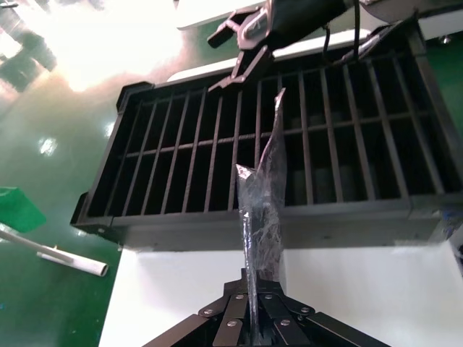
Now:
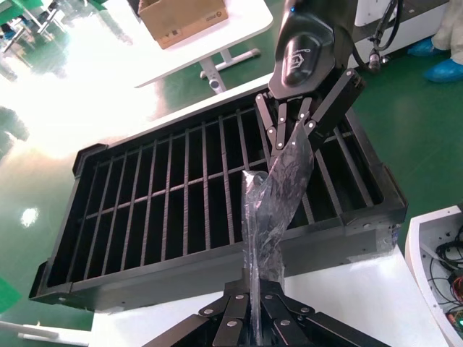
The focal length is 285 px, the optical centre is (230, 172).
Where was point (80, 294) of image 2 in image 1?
[118, 229]
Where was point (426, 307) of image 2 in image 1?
out of view
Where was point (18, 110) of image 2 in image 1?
[47, 38]
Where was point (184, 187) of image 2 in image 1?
[234, 141]
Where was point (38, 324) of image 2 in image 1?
[55, 247]
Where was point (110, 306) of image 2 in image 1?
[141, 245]
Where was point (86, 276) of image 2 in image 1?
[125, 213]
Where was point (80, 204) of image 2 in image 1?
[121, 142]
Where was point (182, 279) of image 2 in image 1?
[223, 232]
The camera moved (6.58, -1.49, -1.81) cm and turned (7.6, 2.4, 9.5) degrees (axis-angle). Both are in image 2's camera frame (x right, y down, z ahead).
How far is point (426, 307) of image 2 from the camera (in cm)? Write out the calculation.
Same point in image 1: out of view, so can't triangulate
Depth ≈ 39.3 cm
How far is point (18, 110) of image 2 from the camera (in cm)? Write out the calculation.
Same point in image 1: (47, 38)
Lens distortion: small
Corrected for the turn = (47, 38) rotated by (-7.6, -2.4, -9.5) degrees = (22, 110)
Disparity in x = 22 - 18 = 4 px, too small to triangulate
Depth ≈ 355.0 cm
